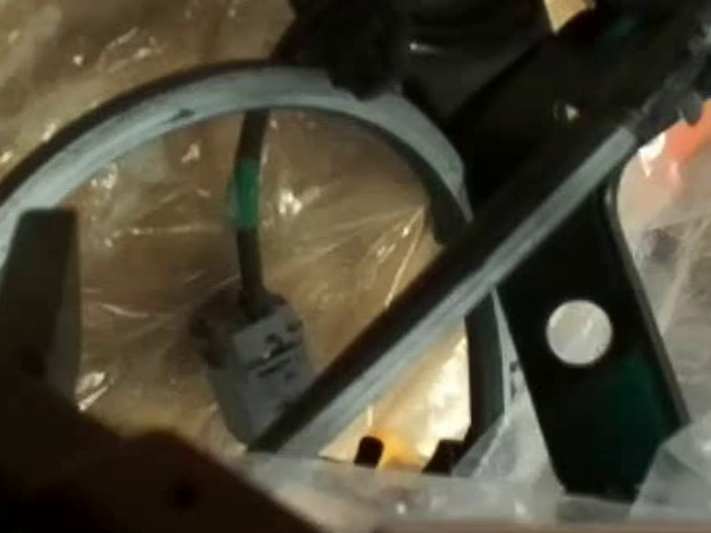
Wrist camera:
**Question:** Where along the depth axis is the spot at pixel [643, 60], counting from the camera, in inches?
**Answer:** 7.1

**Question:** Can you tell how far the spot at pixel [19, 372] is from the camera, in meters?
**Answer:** 0.114

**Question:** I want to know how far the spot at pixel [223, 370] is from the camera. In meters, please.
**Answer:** 0.242

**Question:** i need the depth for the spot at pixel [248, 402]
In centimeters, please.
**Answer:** 24.3

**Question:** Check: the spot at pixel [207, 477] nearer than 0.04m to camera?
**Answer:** no

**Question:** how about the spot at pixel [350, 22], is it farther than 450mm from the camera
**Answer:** no

